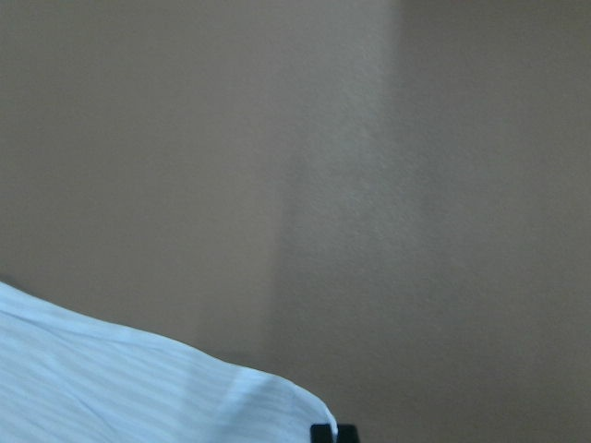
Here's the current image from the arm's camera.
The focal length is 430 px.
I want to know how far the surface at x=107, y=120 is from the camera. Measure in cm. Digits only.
23.4
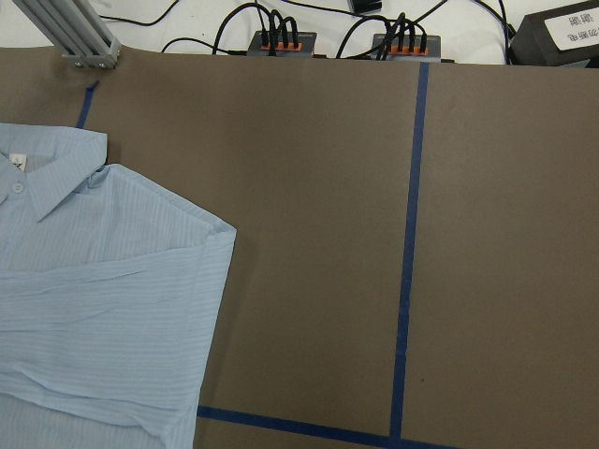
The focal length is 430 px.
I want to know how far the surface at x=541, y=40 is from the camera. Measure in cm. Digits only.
52.3
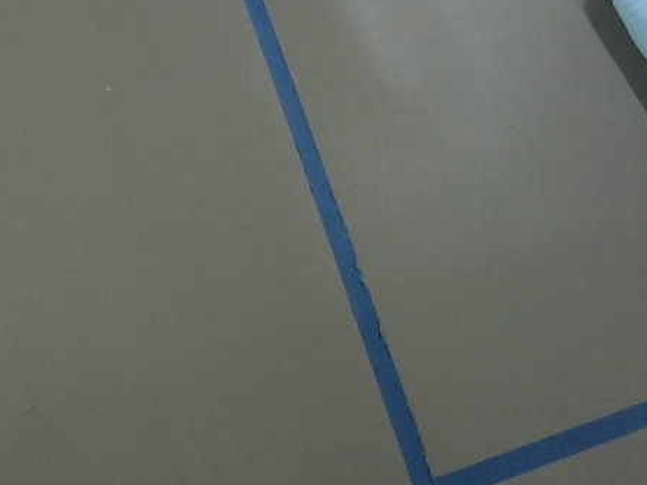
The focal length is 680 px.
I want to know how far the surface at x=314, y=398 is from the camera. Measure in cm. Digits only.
29.0
